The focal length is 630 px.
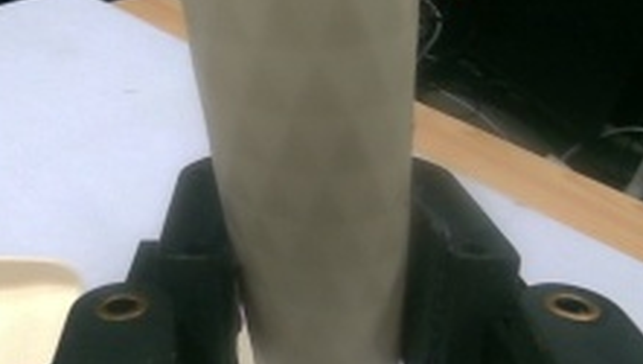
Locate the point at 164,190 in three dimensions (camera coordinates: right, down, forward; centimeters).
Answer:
(-8.1, 0.4, 31.7)

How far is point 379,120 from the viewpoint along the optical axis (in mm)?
69

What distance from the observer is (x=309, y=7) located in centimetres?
5.9

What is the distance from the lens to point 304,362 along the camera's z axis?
0.287 ft

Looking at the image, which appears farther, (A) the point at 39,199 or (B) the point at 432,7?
(B) the point at 432,7

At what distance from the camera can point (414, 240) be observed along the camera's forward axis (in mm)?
89

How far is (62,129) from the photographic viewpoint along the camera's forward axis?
1.130ft

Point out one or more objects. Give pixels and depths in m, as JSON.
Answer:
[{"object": "brush handle", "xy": [304, 132], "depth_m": 0.067}]

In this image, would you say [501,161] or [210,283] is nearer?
[210,283]

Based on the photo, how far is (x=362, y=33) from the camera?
0.06 metres

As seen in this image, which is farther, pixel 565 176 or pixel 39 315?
pixel 565 176

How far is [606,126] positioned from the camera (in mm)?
1644

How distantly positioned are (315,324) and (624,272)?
290mm

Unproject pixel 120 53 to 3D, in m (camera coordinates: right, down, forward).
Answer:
(-0.141, -0.090, 0.431)

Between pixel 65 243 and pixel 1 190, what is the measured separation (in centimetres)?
5.2

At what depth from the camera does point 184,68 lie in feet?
1.41

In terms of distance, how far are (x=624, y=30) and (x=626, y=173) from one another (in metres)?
0.34
